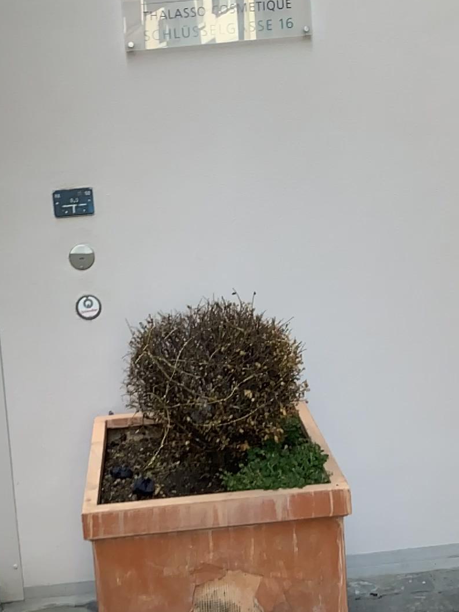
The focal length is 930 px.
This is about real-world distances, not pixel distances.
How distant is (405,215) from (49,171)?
98 cm

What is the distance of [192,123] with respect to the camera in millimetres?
2483

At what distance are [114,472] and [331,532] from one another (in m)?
0.54

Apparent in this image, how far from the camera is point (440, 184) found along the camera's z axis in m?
2.58

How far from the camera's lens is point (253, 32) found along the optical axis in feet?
8.05

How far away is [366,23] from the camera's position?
97.5 inches

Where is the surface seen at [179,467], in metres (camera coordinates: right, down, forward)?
(-0.11, 0.36, 2.15)

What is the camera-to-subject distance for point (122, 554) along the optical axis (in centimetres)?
200

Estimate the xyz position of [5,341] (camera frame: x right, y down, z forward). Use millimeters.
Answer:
(-611, 98, 2530)

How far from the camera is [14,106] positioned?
244cm

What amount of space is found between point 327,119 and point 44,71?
778 millimetres

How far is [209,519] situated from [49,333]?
2.64 feet

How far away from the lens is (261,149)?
252 cm

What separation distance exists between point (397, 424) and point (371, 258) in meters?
0.47

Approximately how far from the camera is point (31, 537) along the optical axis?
2.63 m

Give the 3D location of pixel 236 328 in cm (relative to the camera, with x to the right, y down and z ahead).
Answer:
(1, 5, 210)

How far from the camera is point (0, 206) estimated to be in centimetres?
249
